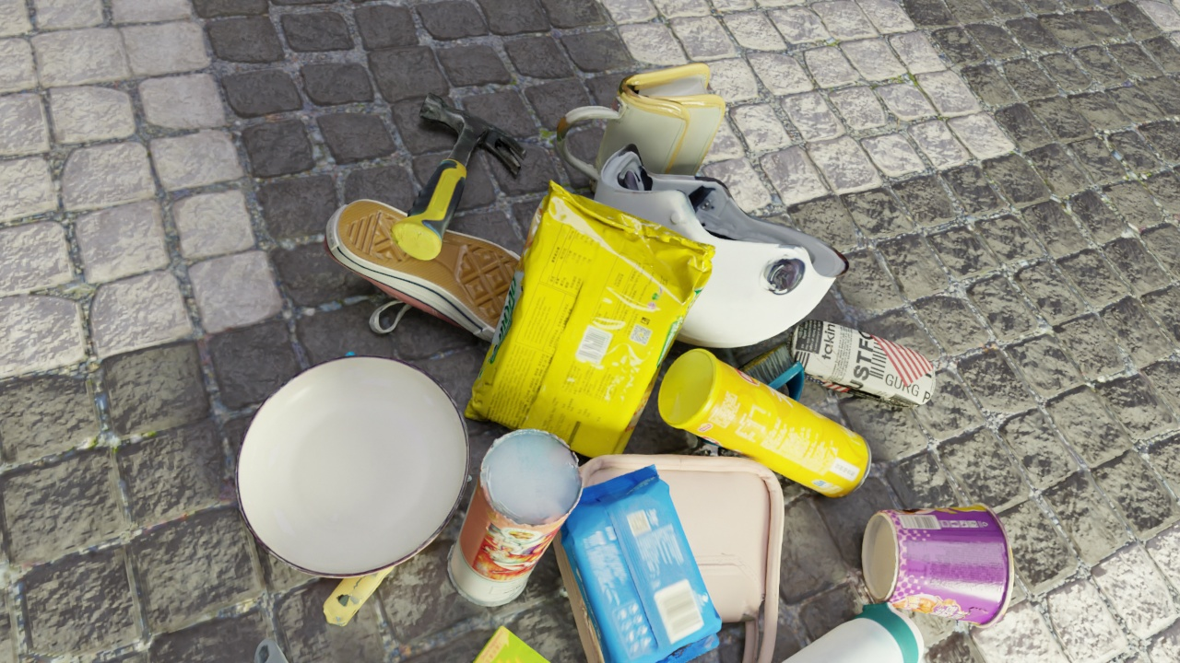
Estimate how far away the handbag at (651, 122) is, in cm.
91.1
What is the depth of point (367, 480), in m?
0.696
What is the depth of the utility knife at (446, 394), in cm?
76.7
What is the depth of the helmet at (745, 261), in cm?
84.1
